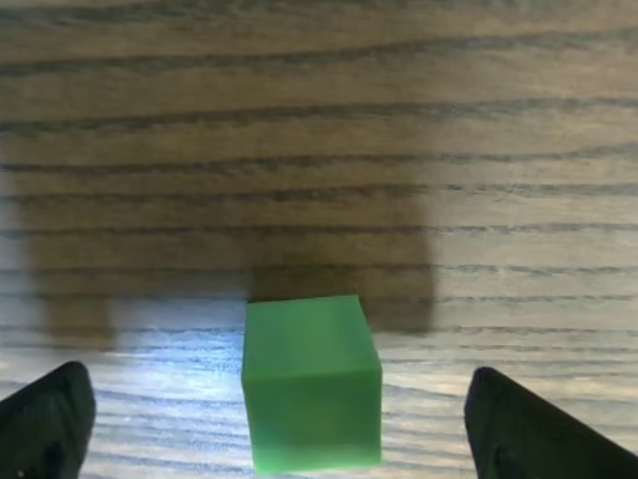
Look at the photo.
Q: Find the distance between the small green cube at pixel (x=311, y=382) and the camera.
A: Around 8.7 cm.
Q: the spot at (x=527, y=421) vs the spot at (x=245, y=244), which is further away
A: That would be the spot at (x=245, y=244).
Q: Which is farther away in this picture, the spot at (x=151, y=50) or the spot at (x=492, y=282)?
A: Probably the spot at (x=492, y=282).
Q: Guess how far the spot at (x=341, y=420) is from the lens.
A: Roughly 9.1 cm.
Q: How far is the spot at (x=245, y=244) from the small green cube at pixel (x=311, y=382)?
A: ~3.6 cm
Q: What distance separates the spot at (x=66, y=196) from the camera?
A: Around 9.7 cm.
Q: distance from camera to the spot at (x=171, y=97)?
A: Estimated at 9.2 cm.
